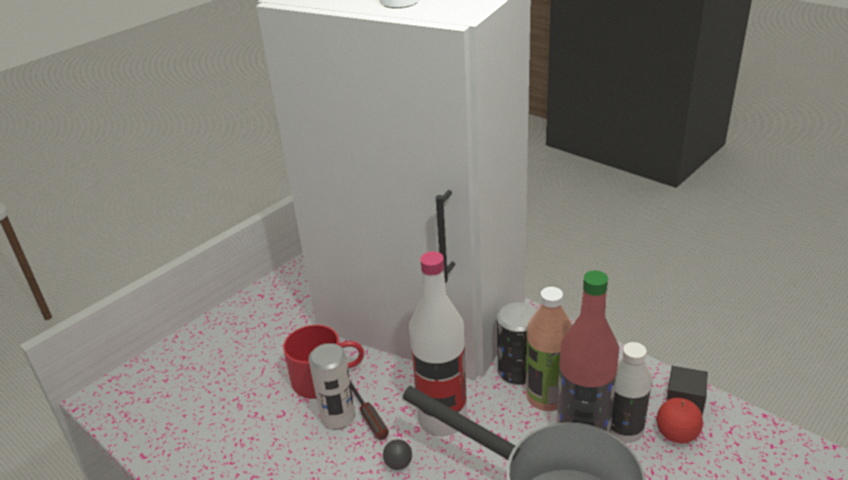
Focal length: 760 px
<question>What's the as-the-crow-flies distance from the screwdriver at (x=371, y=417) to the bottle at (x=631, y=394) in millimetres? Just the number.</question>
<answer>381</answer>
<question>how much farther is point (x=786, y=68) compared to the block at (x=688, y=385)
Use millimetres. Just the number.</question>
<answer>2955</answer>
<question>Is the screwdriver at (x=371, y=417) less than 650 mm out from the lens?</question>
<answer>No.</answer>
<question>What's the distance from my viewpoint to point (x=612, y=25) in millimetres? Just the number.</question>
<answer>3004</answer>
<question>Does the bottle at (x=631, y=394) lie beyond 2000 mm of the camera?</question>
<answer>No.</answer>
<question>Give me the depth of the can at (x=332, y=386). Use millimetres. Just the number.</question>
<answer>1099</answer>
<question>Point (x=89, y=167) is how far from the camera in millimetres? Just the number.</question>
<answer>3632</answer>
